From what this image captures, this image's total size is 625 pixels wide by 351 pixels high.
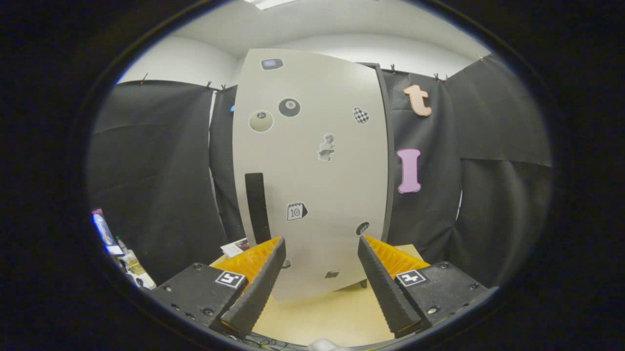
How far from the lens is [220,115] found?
0.885 meters

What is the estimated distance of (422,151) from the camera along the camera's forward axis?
2.363ft

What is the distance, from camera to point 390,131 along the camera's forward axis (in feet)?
1.069

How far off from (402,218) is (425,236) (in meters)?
0.246

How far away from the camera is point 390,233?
81.5 centimetres

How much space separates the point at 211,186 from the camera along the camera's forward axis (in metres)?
0.913

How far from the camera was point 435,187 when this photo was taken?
717mm

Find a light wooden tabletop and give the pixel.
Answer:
(322, 311)

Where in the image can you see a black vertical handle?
(257,207)

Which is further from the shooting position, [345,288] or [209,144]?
[209,144]

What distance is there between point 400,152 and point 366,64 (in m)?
0.597

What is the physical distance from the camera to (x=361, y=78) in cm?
28.0

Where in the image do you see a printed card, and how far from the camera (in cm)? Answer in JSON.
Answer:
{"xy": [235, 247], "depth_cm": 63.0}

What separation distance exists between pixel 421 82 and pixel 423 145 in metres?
0.499

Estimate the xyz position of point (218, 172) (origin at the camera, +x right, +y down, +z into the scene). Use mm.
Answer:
(-685, -36, 932)

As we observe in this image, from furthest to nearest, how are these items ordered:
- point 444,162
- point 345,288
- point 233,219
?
1. point 233,219
2. point 444,162
3. point 345,288

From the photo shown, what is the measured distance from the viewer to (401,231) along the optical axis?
79.6 centimetres

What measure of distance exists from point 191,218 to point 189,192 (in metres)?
0.198

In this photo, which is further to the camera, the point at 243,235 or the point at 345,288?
the point at 243,235

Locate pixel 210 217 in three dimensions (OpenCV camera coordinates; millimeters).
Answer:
(-741, 322, 869)
